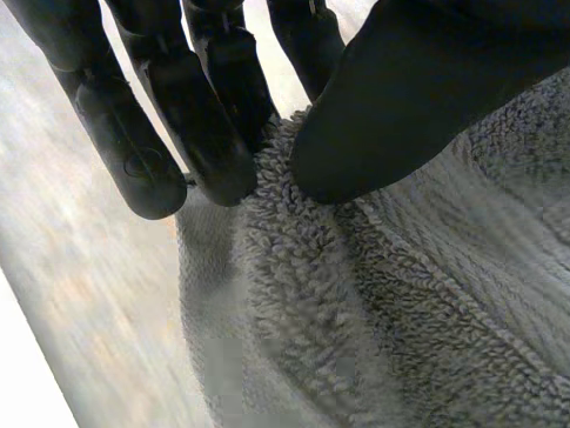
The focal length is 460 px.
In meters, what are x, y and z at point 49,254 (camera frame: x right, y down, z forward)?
(-0.315, 0.054, 0.612)

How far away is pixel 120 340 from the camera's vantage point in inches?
22.24

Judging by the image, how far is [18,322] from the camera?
58.2 cm

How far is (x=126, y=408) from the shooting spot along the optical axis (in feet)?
1.77

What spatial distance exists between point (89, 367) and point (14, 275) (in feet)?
0.55

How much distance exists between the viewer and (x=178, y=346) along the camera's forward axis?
0.55m

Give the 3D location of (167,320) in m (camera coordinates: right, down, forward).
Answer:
(-0.144, 0.130, 0.563)

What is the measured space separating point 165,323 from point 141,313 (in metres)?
0.03

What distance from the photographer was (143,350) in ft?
1.83

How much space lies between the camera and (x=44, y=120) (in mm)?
671

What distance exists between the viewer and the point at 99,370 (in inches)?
21.94

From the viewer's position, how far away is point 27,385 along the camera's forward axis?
548mm

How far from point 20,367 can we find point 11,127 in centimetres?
34.8

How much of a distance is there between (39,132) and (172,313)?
1.131ft

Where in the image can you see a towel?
(433, 312)
